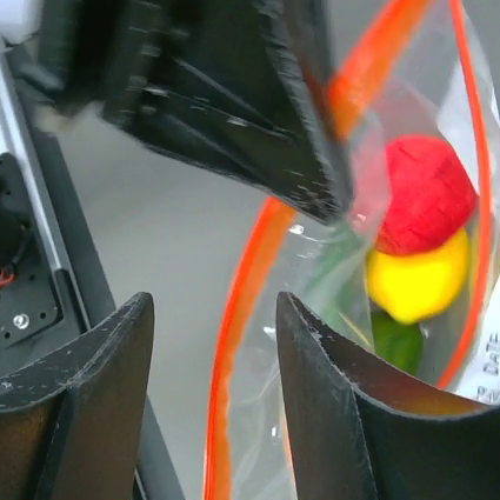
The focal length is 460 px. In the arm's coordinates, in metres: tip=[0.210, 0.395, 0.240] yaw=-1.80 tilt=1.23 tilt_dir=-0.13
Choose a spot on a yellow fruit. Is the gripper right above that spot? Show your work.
Yellow fruit: pixel (412, 287)
Where the gripper would land: (294, 361)
Gap right in the image: about 0.083 m
Gap up in the image: about 0.039 m
Image right, in the arm's axes = (cos(yaw), sin(yaw)) = (cos(-1.80), sin(-1.80)) = (-0.227, -0.974)
Image up, in the arm's axes = (-sin(yaw), cos(yaw)) = (0.974, -0.227)
Move = gap right * image right + gap up * image up = 0.083 * (-0.227, -0.974) + 0.039 * (0.974, -0.227) = (0.019, -0.090) m
Target = tip + move = (0.210, 0.395) + (0.019, -0.090) = (0.229, 0.305) m
Length of the move = sqrt(0.019^2 + (-0.090)^2) = 0.092 m
Lined up (within 0.02 m)? 0.092 >= 0.02, so no
